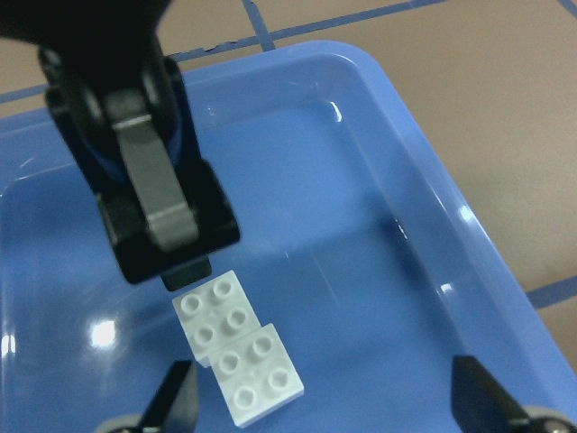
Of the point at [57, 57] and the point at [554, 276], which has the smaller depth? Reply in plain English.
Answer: The point at [57, 57] is closest.
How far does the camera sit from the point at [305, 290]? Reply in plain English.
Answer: It's roughly 8.6 inches from the lens.
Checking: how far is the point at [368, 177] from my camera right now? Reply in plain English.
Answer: Depth: 9.9 inches.
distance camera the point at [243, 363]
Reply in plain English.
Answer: I'd estimate 7.2 inches.
